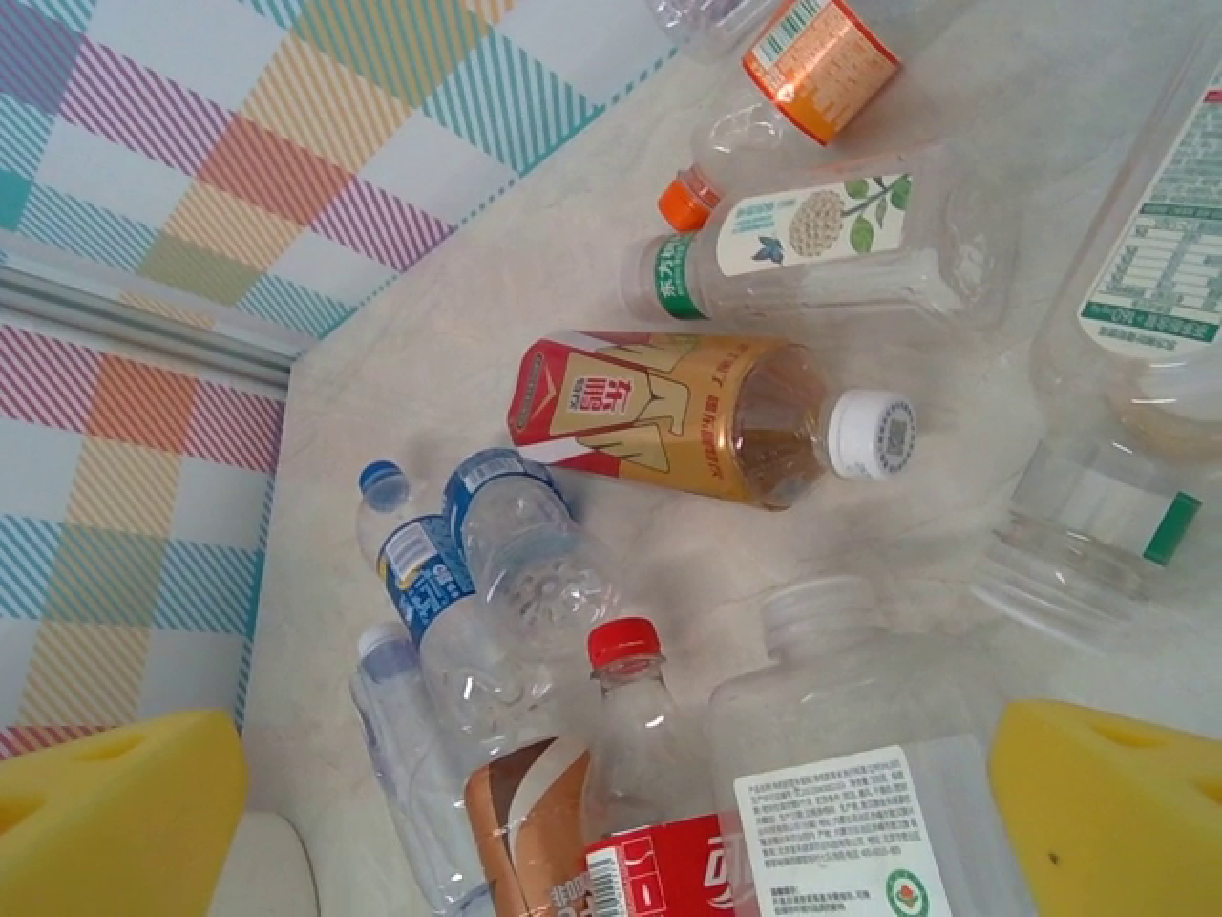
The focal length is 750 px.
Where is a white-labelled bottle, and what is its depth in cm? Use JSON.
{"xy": [888, 234], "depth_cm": 23.9}
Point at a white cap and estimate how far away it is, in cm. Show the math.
Position in the image: (871, 428)
Opposite edges: (871, 390), (871, 478)
Size in the image = 478 - 390 = 88 px
Actual size ≈ 2.9 cm
Distance from the camera = focal length × actual size / size in the image = 750 × 2.9 / 88 = 24.7 cm
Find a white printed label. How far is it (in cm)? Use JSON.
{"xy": [854, 218], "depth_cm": 24.9}
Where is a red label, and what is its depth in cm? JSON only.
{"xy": [655, 870], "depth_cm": 25.0}
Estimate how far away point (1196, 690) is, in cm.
20.4
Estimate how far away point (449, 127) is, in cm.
51.8
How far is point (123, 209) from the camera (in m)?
0.601
